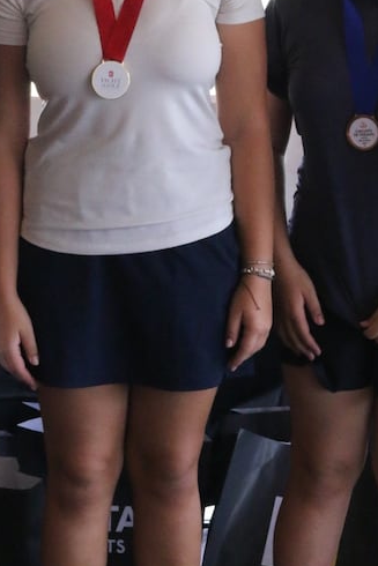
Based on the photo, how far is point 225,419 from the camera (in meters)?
2.47

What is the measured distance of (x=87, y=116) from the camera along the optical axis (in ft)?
5.60

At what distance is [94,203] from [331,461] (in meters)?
0.65

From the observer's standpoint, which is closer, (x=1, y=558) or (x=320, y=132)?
(x=320, y=132)

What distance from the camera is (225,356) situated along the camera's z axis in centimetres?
187

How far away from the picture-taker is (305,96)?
1.88 m

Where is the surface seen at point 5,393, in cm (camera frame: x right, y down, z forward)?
(-41, 25, 251)

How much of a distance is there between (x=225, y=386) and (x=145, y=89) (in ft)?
3.26

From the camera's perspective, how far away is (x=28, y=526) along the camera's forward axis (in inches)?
86.8

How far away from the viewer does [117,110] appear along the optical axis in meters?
1.70

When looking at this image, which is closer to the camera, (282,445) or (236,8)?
(236,8)

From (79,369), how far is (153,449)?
0.67ft

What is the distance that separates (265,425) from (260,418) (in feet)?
0.06

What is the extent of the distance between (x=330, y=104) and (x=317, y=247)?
0.24 meters

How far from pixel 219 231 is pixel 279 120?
1.01 ft

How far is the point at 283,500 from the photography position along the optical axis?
6.86 feet

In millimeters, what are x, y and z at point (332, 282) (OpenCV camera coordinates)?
(241, -1, 1913)

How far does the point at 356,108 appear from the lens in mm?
1852

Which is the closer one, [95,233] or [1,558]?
[95,233]

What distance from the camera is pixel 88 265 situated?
1745mm

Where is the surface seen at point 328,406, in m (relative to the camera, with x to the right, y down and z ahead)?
(0.24, 0.21, 1.97)
